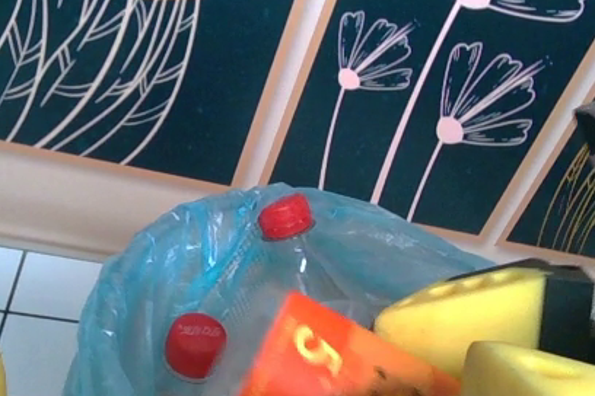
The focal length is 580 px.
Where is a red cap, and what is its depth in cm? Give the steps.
Location: (196, 338)
Opposite edges: (178, 374), (207, 316)
Span in the image = √((207 − 178)² + (374 − 316)²) = 65 px
Real span ≈ 3.0 cm
Distance from the camera = focal length × real span ÷ span in the image = 580 × 3.0 ÷ 65 = 26.8 cm
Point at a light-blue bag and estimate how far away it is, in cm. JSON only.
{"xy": [187, 261], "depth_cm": 31.2}
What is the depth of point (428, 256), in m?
0.335
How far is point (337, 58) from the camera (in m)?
0.632
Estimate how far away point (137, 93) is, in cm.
62.9
